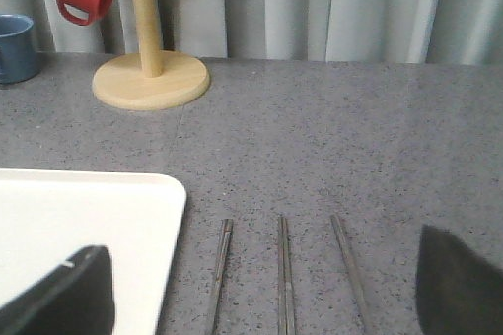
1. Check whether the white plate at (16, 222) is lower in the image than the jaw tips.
No.
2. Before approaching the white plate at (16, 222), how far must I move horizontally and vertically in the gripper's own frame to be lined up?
Left by 21.4 cm and down by 13.9 cm.
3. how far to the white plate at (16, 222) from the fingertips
About 37.2 cm.
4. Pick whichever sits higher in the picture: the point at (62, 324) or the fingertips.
The fingertips.
